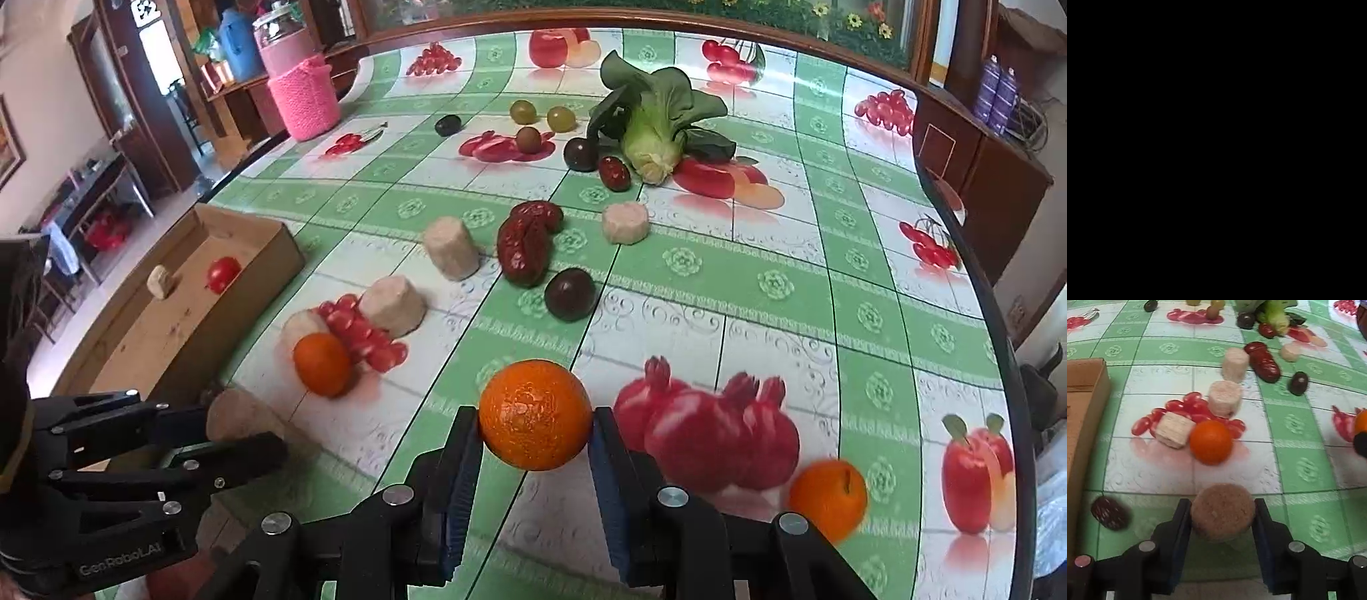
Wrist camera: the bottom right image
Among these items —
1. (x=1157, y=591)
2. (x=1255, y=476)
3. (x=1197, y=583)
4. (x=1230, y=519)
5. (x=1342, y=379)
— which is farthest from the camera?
(x=1342, y=379)

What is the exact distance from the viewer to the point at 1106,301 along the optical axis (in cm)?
30.0

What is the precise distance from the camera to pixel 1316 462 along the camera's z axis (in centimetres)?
18.1

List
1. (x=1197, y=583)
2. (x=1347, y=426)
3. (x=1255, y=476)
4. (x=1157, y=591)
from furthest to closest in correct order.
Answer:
1. (x=1347, y=426)
2. (x=1255, y=476)
3. (x=1197, y=583)
4. (x=1157, y=591)

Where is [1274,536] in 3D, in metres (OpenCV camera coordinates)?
(0.024, 0.036, 0.085)

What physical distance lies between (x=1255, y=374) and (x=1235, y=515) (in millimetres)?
175

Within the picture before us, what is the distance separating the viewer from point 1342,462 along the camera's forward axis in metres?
0.19

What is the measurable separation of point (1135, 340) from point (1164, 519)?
0.21 m

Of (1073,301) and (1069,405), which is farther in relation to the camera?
(1073,301)

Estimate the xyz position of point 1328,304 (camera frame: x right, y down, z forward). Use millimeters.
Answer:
(270, -356, 393)

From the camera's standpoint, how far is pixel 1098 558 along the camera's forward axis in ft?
0.38

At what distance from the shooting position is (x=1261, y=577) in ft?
0.41

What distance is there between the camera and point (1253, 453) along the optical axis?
0.575ft

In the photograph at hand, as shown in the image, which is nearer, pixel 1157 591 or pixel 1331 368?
pixel 1157 591

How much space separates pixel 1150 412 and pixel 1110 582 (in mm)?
144

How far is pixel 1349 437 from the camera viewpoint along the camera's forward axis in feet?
0.68

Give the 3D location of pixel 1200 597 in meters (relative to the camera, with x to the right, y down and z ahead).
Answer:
(-0.011, 0.092, 0.114)

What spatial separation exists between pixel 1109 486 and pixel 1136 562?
0.297 feet

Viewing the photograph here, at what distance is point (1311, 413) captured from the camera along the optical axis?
0.696 ft

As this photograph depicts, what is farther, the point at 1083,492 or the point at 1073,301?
the point at 1073,301

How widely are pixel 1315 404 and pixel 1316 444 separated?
0.06m

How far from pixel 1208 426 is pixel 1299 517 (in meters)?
0.10

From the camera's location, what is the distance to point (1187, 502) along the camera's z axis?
0.11 m
